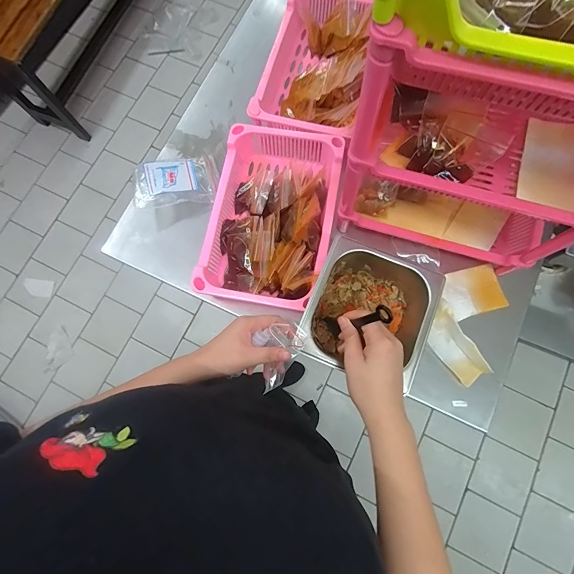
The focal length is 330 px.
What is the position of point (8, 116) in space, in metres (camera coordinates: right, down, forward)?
(-1.377, -0.843, 1.648)

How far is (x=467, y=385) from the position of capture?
50.2 cm

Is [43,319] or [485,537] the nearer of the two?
[485,537]

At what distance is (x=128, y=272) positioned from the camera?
1480 mm

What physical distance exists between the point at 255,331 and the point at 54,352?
4.633 ft

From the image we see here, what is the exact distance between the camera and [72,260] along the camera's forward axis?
1.50 meters

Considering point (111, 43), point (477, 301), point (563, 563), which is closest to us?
point (477, 301)

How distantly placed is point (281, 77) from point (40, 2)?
1.33 m

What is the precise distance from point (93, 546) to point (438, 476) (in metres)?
1.26

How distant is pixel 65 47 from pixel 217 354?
2347mm

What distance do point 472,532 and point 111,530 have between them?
4.372ft

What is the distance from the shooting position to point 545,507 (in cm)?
119.9

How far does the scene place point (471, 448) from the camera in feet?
4.16

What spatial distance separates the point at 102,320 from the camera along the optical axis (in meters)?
1.44

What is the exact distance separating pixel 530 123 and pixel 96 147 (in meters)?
1.81

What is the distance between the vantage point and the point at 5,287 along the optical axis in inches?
59.02

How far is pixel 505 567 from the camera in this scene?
1.19 m

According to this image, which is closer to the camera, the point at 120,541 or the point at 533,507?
the point at 120,541

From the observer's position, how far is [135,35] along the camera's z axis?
184.5 cm

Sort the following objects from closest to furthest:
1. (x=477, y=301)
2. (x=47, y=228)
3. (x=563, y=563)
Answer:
(x=477, y=301) → (x=563, y=563) → (x=47, y=228)

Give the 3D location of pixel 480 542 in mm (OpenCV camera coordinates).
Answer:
(699, 927, 1207)

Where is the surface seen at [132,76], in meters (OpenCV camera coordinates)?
(-0.813, -1.102, 1.746)

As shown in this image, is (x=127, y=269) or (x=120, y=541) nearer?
(x=120, y=541)
